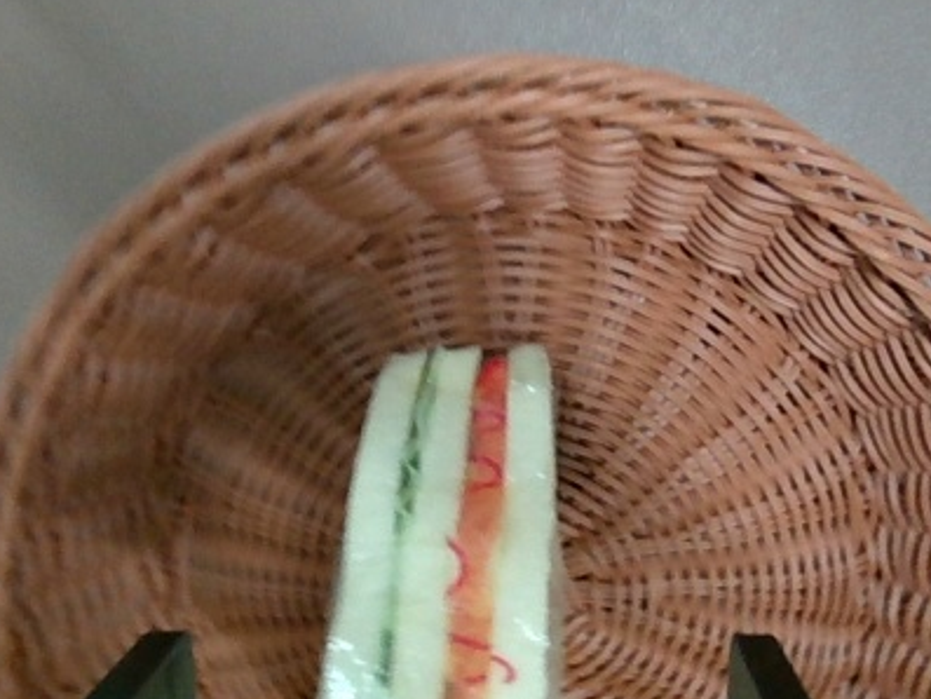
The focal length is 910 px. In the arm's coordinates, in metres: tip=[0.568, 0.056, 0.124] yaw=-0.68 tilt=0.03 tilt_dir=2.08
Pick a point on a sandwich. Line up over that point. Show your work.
Sandwich: at (449, 582)
Where the gripper would land: (489, 547)
Offset right in the picture ~ -0.009 m
Offset up in the picture ~ -0.007 m
Picture right, in the arm's axes = (cos(yaw), sin(yaw)) = (cos(-0.68), sin(-0.68)) = (0.778, -0.629)
Picture up, in the arm's axes = (-sin(yaw), cos(yaw)) = (0.629, 0.778)
Move = offset right * picture right + offset up * picture up = -0.009 * (0.778, -0.629) + (-0.007) * (0.629, 0.778) = (-0.011, 0.000) m
Target = tip + move = (0.568, 0.056) + (-0.011, 0.000) = (0.557, 0.056) m
Length of the move = sqrt((-0.011)**2 + 0.000**2) = 0.011 m
Lined up already (within 0.02 m)? 0.011 < 0.02, so yes
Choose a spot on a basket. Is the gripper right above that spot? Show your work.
Basket: at (789, 275)
Where the gripper would land: (489, 547)
Offset right in the picture ~ 0.080 m
Offset up in the picture ~ 0.060 m
Picture right, in the arm's axes = (cos(yaw), sin(yaw)) = (cos(-0.68), sin(-0.68)) = (0.778, -0.629)
Picture up, in the arm's axes = (-sin(yaw), cos(yaw)) = (0.629, 0.778)
Move = offset right * picture right + offset up * picture up = 0.080 * (0.778, -0.629) + 0.060 * (0.629, 0.778) = (0.100, -0.004) m
Target = tip + move = (0.568, 0.056) + (0.100, -0.004) = (0.668, 0.052) m
Length of the move = sqrt(0.100**2 + (-0.004)**2) = 0.100 m
Lined up (within 0.02 m)? 0.100 >= 0.02, so no
